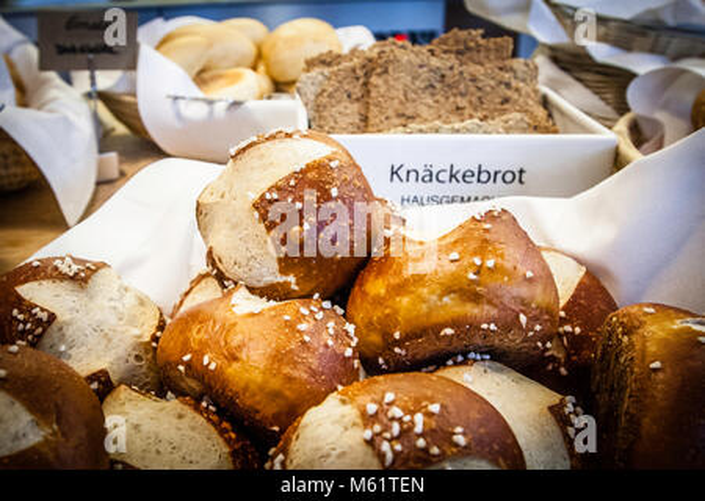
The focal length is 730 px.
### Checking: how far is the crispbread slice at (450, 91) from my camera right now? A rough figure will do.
51 centimeters

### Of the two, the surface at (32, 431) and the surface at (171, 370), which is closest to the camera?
The surface at (32, 431)

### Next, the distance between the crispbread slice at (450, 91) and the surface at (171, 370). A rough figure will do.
29 centimeters

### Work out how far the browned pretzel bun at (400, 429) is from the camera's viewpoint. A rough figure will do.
28 centimeters

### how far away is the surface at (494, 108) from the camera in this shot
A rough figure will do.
50 centimeters

